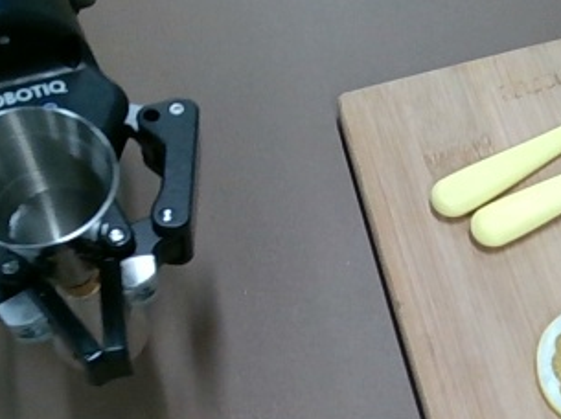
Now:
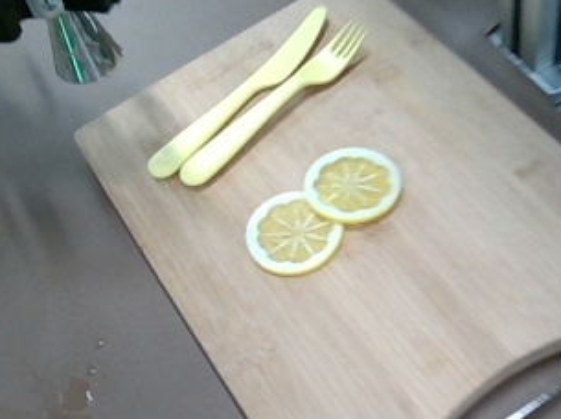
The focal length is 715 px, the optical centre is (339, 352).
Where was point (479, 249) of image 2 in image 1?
out of view
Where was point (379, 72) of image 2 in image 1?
out of view
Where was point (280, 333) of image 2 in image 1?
out of view
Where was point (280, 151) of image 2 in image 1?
out of view
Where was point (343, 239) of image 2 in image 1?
out of view
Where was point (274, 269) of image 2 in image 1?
out of view
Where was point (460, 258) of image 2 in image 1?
out of view
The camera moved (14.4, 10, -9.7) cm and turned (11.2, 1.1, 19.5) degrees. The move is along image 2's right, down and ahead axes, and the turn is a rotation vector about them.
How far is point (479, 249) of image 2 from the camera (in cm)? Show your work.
Match in image 1: out of view, so can't triangulate
Depth by eye ≈ 39.1 cm
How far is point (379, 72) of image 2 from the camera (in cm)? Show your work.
Match in image 1: out of view, so can't triangulate
Depth by eye ≈ 46.4 cm
